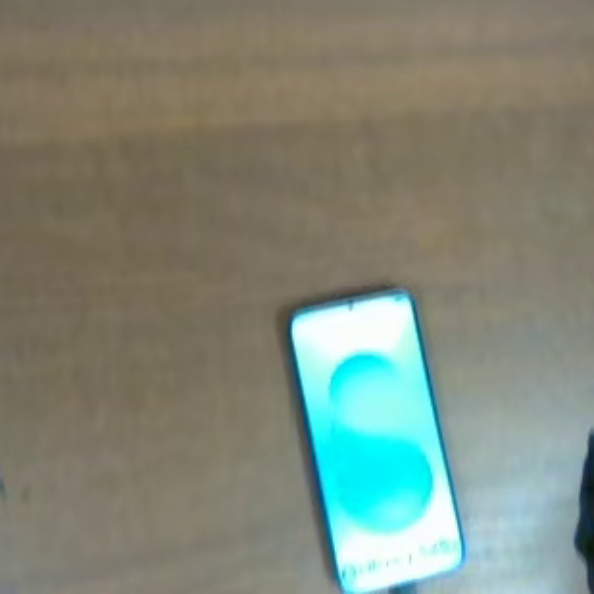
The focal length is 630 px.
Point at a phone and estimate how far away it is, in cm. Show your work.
Position in the image: (358, 345)
Opposite edges: (311, 454), (439, 428)
Size in the image = sqrt((439 - 311)^2 + (454 - 428)^2) = 131 px
True size: about 7.5 cm
Depth = focal length * true size / size in the image = 630 * 7.5 / 131 = 36.1 cm
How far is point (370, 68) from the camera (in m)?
0.39
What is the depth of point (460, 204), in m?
0.39
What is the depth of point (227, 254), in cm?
36.1
